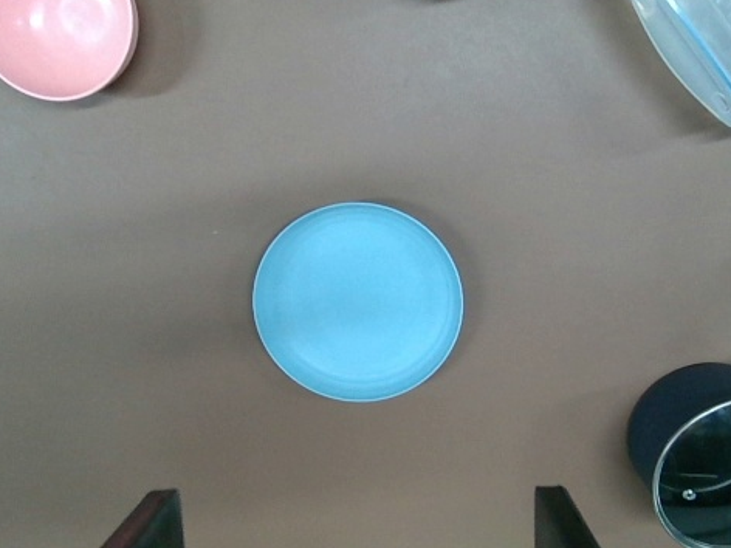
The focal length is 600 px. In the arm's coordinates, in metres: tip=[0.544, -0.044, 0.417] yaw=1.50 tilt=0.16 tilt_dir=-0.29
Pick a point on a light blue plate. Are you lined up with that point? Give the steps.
Light blue plate: at (356, 297)
Where the gripper would land: (399, 224)
Error right in the image ≈ -0.043 m
Error up in the image ≈ -0.073 m
Image right, in the arm's axes = (cos(yaw), sin(yaw)) = (cos(1.50), sin(1.50)) = (0.071, 0.997)
Image up, in the arm's axes = (-sin(yaw), cos(yaw)) = (-0.997, 0.071)
Move = error right × image right + error up × image up = -0.043 × (0.071, 0.997) + (-0.073) × (-0.997, 0.071) = (0.070, -0.048) m
New position = tip + move = (0.544, -0.044) + (0.070, -0.048) = (0.614, -0.092) m
Distance to move = √(0.070² + (-0.048)²) = 0.085 m
Lined up (within 0.02 m)? 0.085 ≥ 0.02, so no
